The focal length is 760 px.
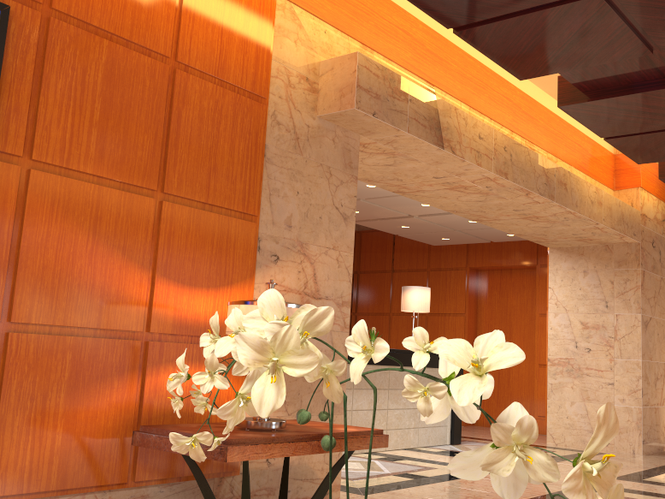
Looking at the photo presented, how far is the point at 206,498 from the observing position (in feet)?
13.3

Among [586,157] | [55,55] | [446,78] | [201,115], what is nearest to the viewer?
[55,55]

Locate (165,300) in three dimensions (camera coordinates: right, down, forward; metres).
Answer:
(-0.95, 0.29, 4.37)

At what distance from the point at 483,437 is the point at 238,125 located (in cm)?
747

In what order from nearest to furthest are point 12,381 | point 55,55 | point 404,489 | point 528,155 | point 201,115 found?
point 12,381 < point 55,55 < point 201,115 < point 404,489 < point 528,155

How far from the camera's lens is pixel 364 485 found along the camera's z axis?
619 centimetres

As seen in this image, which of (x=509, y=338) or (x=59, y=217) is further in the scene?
(x=509, y=338)

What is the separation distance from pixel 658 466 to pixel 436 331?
17.2 ft

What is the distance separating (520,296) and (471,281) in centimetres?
90

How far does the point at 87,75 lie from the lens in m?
4.05

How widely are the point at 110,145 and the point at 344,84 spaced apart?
6.24ft

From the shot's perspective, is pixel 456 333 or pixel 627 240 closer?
pixel 627 240

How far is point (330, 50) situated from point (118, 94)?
1999 millimetres

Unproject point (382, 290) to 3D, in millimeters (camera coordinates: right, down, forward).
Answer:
(941, 769, 14206)

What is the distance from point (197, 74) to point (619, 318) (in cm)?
734

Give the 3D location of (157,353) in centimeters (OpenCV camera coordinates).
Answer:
(-98, 58, 432)

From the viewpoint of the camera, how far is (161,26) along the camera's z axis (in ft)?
14.5

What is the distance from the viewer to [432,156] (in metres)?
6.39

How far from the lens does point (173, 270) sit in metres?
4.42

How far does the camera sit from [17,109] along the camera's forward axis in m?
3.75

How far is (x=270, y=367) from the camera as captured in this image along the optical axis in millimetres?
1096

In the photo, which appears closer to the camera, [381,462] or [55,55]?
[55,55]

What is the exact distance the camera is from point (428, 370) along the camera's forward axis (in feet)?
30.6
